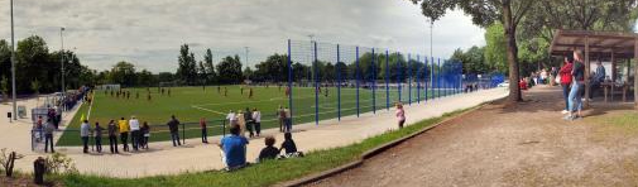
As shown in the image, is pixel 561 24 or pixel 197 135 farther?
pixel 561 24

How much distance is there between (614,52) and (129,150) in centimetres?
1788

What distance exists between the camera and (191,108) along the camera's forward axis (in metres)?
41.9

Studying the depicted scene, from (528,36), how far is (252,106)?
74.6 ft

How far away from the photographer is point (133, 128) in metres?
18.4

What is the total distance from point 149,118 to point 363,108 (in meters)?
14.4

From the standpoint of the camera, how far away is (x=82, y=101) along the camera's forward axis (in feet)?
194

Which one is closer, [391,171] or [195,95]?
[391,171]

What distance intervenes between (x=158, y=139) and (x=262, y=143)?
5268mm

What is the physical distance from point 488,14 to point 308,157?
1580 cm

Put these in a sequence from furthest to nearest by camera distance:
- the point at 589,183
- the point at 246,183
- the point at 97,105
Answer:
the point at 97,105
the point at 246,183
the point at 589,183

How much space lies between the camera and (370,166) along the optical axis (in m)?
9.38

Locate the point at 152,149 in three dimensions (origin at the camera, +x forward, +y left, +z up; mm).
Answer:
(18371, 6010, -2026)

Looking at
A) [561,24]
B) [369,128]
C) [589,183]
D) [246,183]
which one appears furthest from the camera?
[561,24]

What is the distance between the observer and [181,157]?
15993 millimetres

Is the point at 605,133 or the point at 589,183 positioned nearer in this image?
the point at 589,183

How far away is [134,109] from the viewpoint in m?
42.6

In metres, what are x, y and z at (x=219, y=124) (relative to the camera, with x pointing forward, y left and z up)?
(26.42, 5.14, -1.60)

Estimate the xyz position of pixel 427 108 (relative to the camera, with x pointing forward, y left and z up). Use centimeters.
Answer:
(3110, -644, -87)

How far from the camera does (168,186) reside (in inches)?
360

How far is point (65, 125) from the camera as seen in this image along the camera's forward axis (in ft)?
99.5

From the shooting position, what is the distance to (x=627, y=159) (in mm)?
7504

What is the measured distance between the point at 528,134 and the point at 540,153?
2.06m
